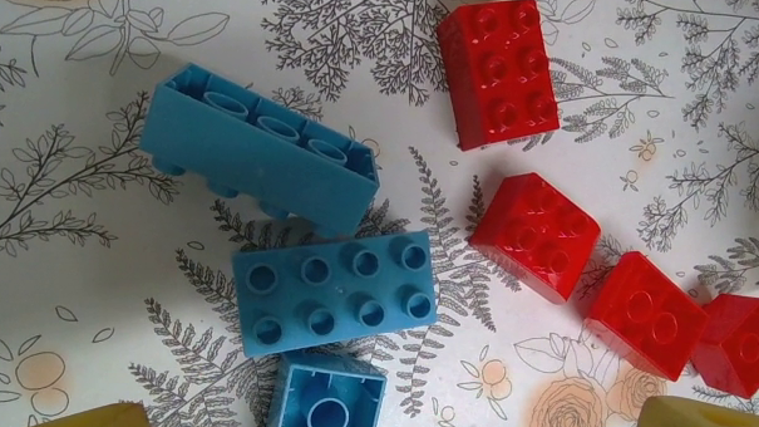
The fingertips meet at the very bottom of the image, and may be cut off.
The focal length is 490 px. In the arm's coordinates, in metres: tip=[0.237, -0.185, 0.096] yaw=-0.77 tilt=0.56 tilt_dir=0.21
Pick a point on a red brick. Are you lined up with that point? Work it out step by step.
Red brick: pixel (496, 70)
Spot straight below the gripper: (326, 356)
Error right in the picture ≈ 0.060 m
Error up in the picture ≈ 0.095 m
Picture right, in the arm's axes = (cos(yaw), sin(yaw)) = (cos(-0.77), sin(-0.77)) = (0.718, -0.696)
Picture up, in the arm's axes = (-sin(yaw), cos(yaw)) = (0.696, 0.718)
Move = error right · picture right + error up · picture up = 0.060 · (0.718, -0.696) + 0.095 · (0.696, 0.718) = (0.109, 0.026) m
New position = tip + move = (0.237, -0.185) + (0.109, 0.026) = (0.346, -0.159) m
Distance to move = √(0.109² + 0.026²) = 0.112 m
Lined up (within 0.02 m)? 0.112 ≥ 0.02, so no
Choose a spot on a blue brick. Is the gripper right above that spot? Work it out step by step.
Blue brick: pixel (336, 299)
Spot straight below the gripper: (326, 356)
Error right in the picture ≈ 0.004 m
Error up in the picture ≈ 0.018 m
Picture right, in the arm's axes = (cos(yaw), sin(yaw)) = (cos(-0.77), sin(-0.77)) = (0.718, -0.696)
Picture up, in the arm's axes = (-sin(yaw), cos(yaw)) = (0.696, 0.718)
Move = error right · picture right + error up · picture up = 0.004 · (0.718, -0.696) + 0.018 · (0.696, 0.718) = (0.015, 0.010) m
New position = tip + move = (0.237, -0.185) + (0.015, 0.010) = (0.252, -0.175) m
Distance to move = √(0.015² + 0.010²) = 0.018 m
Lined up (within 0.02 m)? 0.018 < 0.02, so yes
